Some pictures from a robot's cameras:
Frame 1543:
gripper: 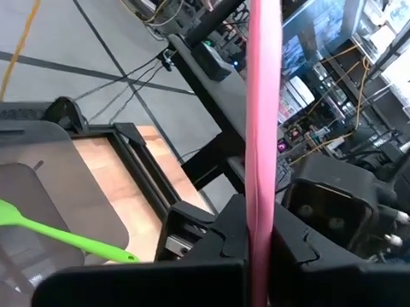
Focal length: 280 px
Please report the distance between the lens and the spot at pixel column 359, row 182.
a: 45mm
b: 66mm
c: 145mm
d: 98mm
c
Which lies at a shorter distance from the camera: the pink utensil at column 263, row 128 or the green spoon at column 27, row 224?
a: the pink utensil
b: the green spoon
a
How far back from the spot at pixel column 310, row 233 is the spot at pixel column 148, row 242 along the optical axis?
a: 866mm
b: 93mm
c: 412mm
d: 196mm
c
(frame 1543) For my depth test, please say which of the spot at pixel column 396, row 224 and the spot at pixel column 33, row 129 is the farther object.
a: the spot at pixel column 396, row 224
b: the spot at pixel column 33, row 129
b
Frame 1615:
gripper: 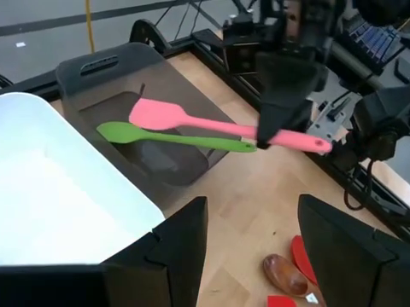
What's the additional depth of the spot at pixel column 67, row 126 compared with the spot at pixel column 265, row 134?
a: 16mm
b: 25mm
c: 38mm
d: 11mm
c
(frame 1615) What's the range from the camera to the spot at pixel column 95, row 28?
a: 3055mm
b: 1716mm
b
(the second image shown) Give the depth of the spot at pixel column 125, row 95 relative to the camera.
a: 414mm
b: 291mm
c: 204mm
a
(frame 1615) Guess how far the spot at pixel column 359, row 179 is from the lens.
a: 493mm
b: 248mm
a
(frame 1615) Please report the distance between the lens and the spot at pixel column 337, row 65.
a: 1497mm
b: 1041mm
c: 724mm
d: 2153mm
c
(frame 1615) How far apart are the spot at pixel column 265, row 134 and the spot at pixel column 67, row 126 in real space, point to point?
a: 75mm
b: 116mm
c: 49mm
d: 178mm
d
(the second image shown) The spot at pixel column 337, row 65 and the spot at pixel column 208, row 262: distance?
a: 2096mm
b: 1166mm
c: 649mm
c
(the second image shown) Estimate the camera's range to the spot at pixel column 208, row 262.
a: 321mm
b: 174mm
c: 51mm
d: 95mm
a
